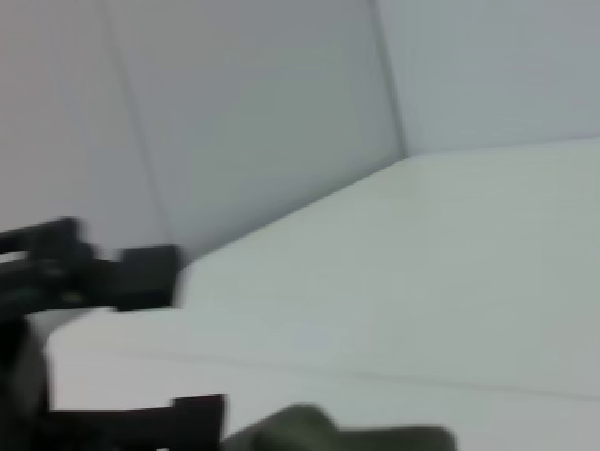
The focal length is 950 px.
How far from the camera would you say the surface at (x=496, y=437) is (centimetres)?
~48.2 centimetres
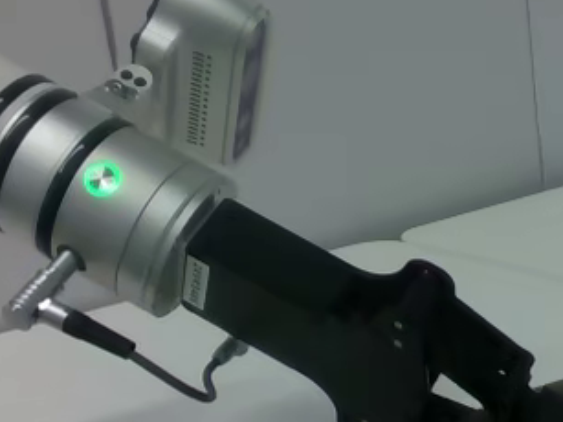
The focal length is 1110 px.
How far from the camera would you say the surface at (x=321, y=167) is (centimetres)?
~91.9 centimetres
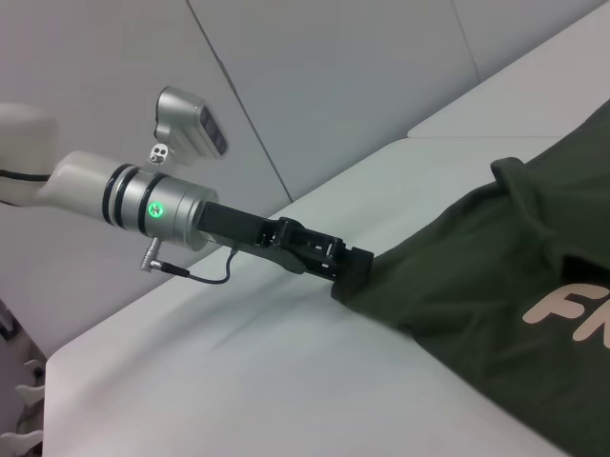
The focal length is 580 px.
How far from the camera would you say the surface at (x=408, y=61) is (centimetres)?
~92.3 centimetres
